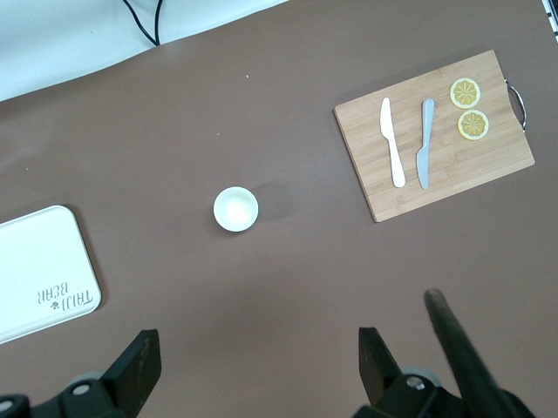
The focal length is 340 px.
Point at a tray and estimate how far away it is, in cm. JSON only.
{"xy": [44, 271], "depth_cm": 65.6}
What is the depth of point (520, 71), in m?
0.659
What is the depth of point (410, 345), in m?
0.655
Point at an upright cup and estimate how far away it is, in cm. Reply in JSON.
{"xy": [235, 209], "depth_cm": 59.0}
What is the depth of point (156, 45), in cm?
66.2
